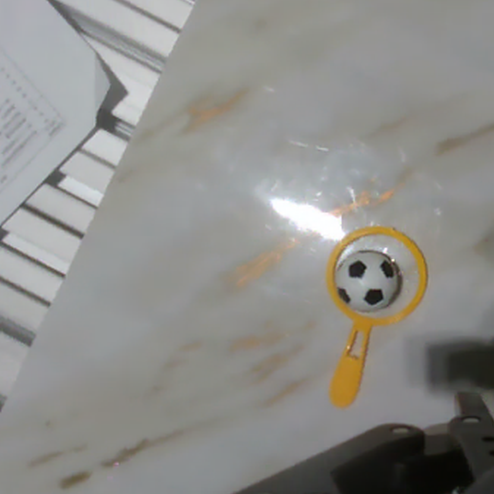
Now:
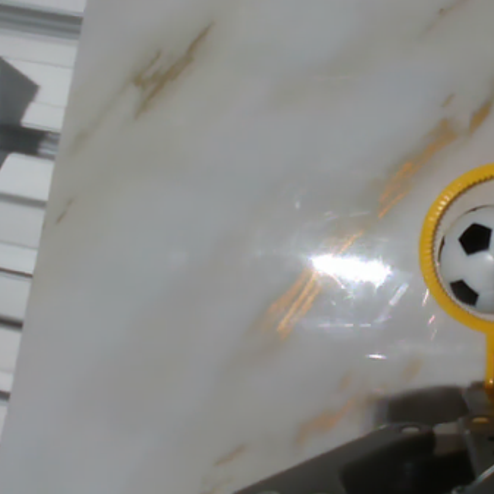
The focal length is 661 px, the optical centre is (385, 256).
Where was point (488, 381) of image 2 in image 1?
[347, 347]
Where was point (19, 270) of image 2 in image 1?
[89, 202]
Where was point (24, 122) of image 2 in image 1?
[113, 112]
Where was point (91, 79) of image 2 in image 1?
[163, 100]
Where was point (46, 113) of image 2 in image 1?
[128, 111]
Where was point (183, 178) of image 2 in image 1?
[204, 178]
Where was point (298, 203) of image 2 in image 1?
[268, 213]
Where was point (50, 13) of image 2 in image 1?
[147, 50]
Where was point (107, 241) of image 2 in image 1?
[148, 201]
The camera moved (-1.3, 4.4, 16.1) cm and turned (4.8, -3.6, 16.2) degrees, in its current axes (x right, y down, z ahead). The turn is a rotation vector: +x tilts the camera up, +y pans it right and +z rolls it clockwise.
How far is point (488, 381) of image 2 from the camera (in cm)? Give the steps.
In image 1: (347, 347)
Lens distortion: small
Without the rotation = (347, 347) rotated by (-4.8, 3.6, -16.2) degrees = (423, 405)
Disparity in x = 423 - 488 = -65 px
Pixels from centre = 423 - 385 = 38 px
Depth = (focal length * move right - pixels from centre * move ahead) / disparity = (661 * (-1.3) - 38 * 16.1) / (-65) = (-859.3 - 611.8) / (-65) = -1471.1 / (-65) = 22.6 cm
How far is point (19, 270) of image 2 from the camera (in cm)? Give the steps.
In image 1: (89, 202)
Lens distortion: small
Without the rotation = (89, 202) rotated by (-4.8, 3.6, -16.2) degrees = (141, 334)
Disparity in x = 141 - 19 = 122 px
Pixels from centre = 141 - 385 = -244 px
Depth = (focal length * move right - pixels from centre * move ahead) / disparity = (661 * (-1.3) - (-244) * 16.1) / 122 = (-859.3 - (-3928.4)) / 122 = 3069.1 / 122 = 25.2 cm
